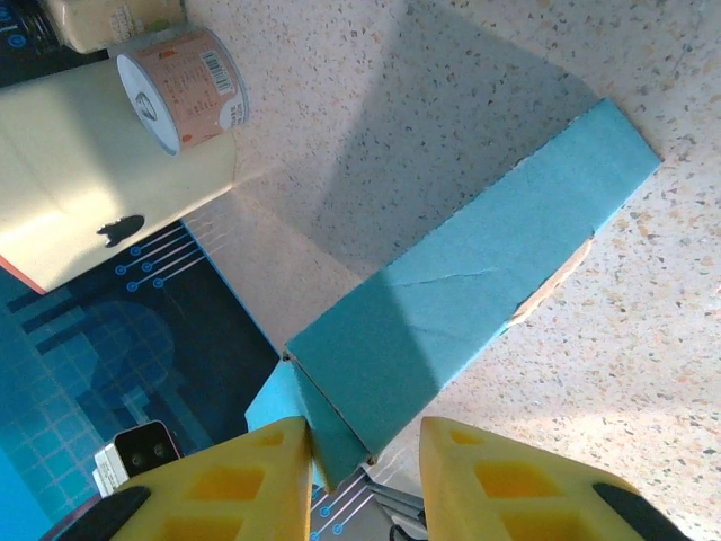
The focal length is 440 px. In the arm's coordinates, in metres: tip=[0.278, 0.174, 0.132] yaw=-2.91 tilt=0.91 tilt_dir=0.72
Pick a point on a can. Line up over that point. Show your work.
Can: at (184, 85)
Spot straight below the gripper: (368, 438)
Error right in the image ~ -0.278 m
Error up in the image ~ -0.043 m (measured parallel to the ground, though from here the point appears above the landing spot)
Image right, in the arm's axes = (cos(yaw), sin(yaw)) = (cos(-2.91), sin(-2.91)) = (-0.973, -0.230)
Image up, in the arm's axes = (-sin(yaw), cos(yaw)) = (0.230, -0.973)
Move = error right * image right + error up * image up = -0.278 * (-0.973, -0.230) + (-0.043) * (0.230, -0.973) = (0.261, 0.106) m
New position = tip + move = (0.278, 0.174) + (0.261, 0.106) = (0.539, 0.280) m
Length of the move = sqrt(0.261**2 + 0.106**2) = 0.282 m
Lined up already (within 0.02 m)? 0.282 >= 0.02, so no
